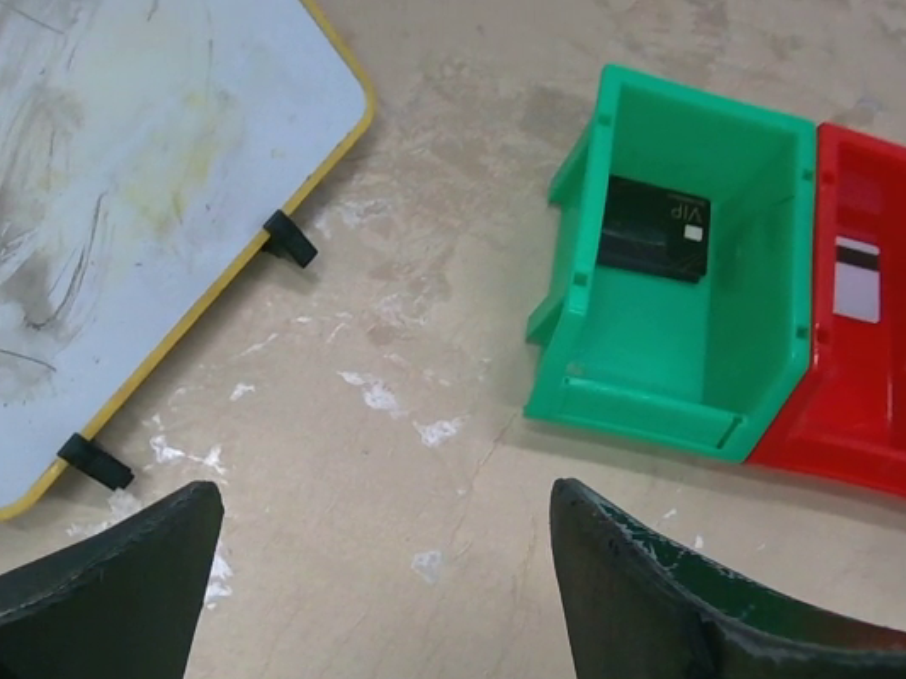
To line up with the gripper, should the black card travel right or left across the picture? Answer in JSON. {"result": "left"}
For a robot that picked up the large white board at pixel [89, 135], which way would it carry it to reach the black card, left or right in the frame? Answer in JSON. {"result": "right"}
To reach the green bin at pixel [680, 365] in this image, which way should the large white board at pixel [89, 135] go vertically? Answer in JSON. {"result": "down"}
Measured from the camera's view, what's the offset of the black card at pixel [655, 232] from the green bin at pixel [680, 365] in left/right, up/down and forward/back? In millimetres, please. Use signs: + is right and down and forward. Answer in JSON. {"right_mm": -9, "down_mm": -81, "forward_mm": 15}
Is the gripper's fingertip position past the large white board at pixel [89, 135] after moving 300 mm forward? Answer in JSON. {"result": true}
